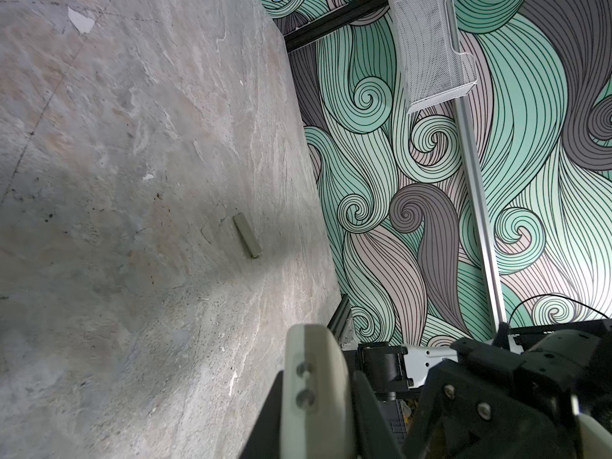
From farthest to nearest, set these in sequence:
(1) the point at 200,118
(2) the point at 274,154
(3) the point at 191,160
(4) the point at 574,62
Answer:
(4) the point at 574,62
(2) the point at 274,154
(1) the point at 200,118
(3) the point at 191,160

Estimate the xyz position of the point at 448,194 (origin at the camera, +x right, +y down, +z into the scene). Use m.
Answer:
(0.392, -0.089, 0.696)

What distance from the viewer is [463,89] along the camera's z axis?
60.8 cm

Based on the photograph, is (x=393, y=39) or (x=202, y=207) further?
(x=393, y=39)

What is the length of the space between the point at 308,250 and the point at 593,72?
0.758m

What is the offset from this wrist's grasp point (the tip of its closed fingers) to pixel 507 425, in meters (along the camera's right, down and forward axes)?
(0.100, 0.040, 0.032)

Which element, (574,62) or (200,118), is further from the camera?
(574,62)

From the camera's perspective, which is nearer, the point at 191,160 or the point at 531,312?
the point at 191,160

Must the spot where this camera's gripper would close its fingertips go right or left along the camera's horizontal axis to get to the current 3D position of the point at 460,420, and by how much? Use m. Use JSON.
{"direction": "right", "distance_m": 0.089}

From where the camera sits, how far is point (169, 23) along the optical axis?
300mm

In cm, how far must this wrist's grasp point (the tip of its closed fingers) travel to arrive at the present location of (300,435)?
3.2

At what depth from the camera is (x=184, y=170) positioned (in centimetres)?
27.2

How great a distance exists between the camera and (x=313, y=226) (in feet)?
2.069

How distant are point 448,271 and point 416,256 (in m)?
0.093

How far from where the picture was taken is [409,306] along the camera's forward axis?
0.755m

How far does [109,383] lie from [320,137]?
0.736 m

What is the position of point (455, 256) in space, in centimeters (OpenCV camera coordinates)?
(41.9, 7.1, 70.2)

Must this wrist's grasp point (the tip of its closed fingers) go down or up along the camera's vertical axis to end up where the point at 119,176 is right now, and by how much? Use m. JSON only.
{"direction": "up", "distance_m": 0.091}

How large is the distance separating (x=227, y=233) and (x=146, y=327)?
5.29 inches

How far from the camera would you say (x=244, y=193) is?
37.0 centimetres

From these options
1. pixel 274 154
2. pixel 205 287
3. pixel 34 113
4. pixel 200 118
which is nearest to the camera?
pixel 34 113

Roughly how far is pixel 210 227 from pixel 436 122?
0.665 meters

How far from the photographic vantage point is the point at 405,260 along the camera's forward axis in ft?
2.456

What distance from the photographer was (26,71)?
16.8cm

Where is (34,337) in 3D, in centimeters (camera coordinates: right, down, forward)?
(-14.6, 5.4, 14.3)

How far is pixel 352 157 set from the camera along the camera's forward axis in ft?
2.526

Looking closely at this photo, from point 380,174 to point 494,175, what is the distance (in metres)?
0.293
